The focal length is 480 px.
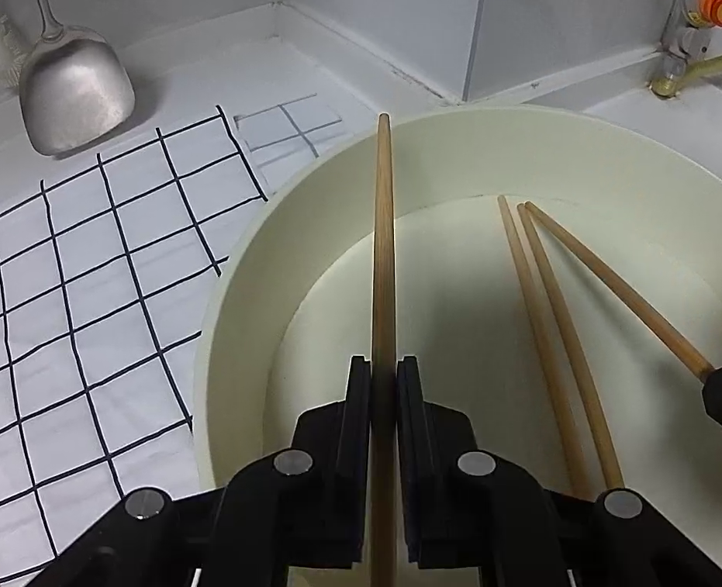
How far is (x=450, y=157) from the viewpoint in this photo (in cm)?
23.5

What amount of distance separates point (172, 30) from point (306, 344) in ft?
1.163

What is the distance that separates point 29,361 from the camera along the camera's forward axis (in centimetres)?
22.0

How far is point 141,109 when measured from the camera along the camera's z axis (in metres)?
0.358

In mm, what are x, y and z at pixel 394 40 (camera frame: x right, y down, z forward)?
(24, -188, 318)

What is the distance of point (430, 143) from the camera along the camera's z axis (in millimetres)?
226

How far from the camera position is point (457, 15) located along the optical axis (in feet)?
0.835

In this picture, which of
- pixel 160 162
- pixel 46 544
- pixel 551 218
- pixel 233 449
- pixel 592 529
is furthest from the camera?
pixel 160 162

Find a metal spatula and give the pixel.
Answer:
[75, 98]

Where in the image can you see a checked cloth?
(72, 275)

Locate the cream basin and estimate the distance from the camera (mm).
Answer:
[244, 291], 169 mm

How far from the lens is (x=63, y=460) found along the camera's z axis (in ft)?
0.630

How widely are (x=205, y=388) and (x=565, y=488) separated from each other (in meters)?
0.145

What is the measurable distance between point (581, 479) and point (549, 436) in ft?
0.079

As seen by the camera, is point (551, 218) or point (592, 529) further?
point (551, 218)

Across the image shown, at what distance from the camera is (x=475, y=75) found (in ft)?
0.914

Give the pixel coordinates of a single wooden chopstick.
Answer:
[385,236]

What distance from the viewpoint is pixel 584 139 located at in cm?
23.0

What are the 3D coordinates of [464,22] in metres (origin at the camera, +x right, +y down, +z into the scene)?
(0.063, -0.165, 0.253)

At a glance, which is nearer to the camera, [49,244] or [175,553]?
[175,553]

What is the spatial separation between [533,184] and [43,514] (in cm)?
31.6
